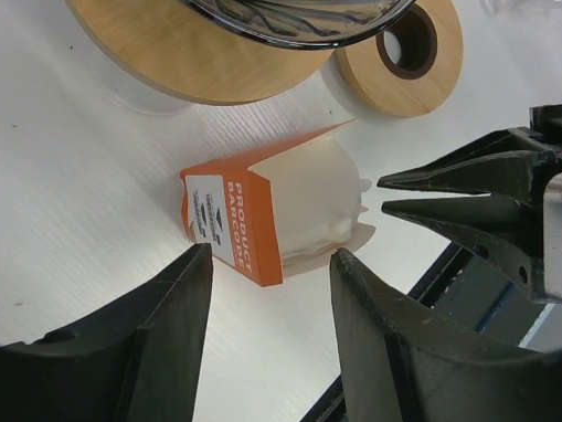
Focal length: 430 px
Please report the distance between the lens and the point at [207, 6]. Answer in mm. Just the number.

101

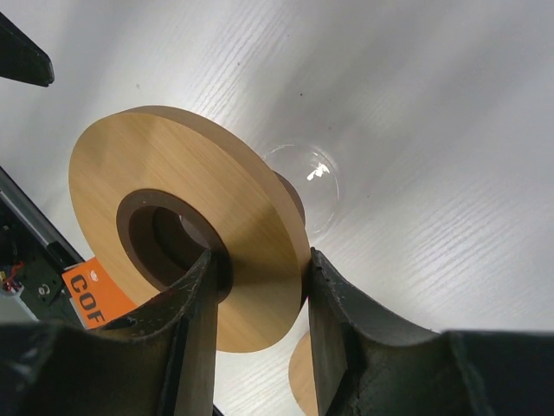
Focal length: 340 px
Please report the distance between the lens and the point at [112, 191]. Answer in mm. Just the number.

143

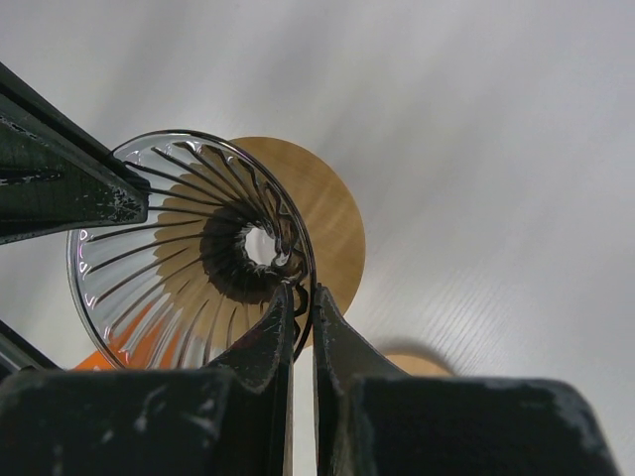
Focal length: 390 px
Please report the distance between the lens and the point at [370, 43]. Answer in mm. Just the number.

333

